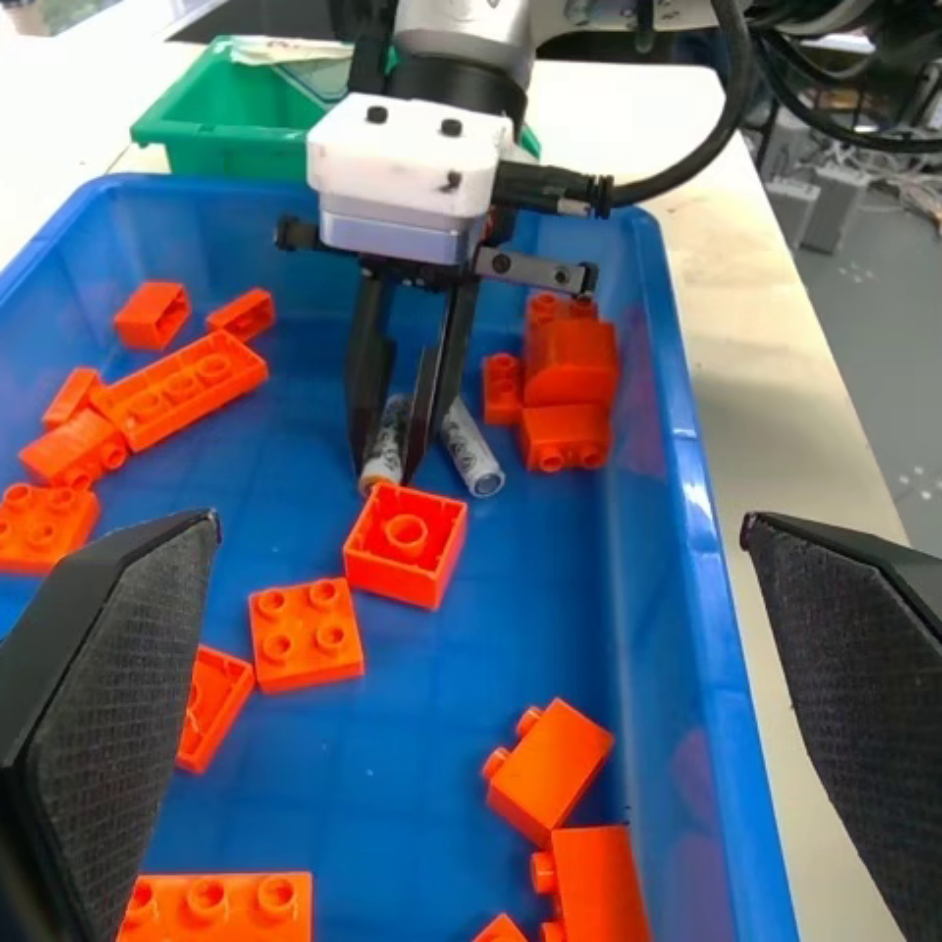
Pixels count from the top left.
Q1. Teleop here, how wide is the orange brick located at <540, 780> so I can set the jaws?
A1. 1.9 centimeters

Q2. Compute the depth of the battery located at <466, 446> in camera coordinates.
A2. 27.3 centimeters

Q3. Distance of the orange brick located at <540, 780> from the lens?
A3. 19.1 centimeters

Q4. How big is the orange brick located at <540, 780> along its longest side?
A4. 3.3 centimeters

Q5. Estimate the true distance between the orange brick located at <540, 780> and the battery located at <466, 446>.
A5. 12.0 centimeters

